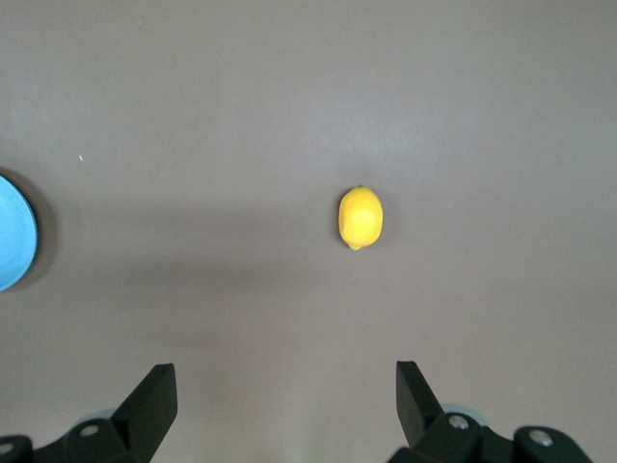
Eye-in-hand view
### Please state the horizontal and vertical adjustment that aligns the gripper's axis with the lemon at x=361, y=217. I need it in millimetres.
It's 82 millimetres right and 41 millimetres up.

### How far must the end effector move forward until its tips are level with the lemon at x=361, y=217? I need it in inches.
Something like 13.8 inches.

